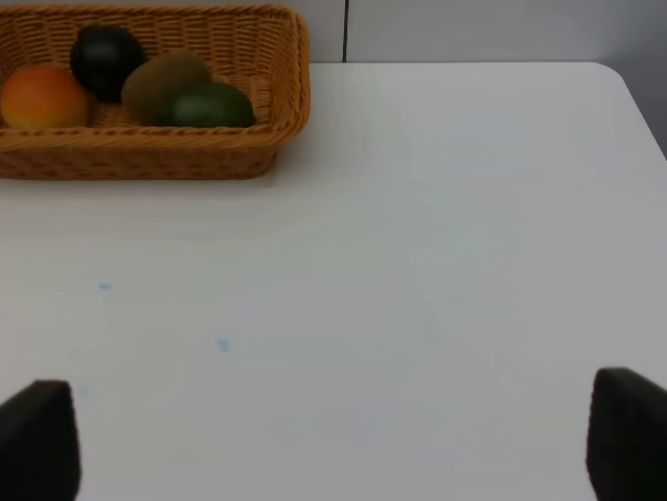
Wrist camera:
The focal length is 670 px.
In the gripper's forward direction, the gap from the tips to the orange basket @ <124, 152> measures 15.8 in.
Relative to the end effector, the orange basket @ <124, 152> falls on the left.
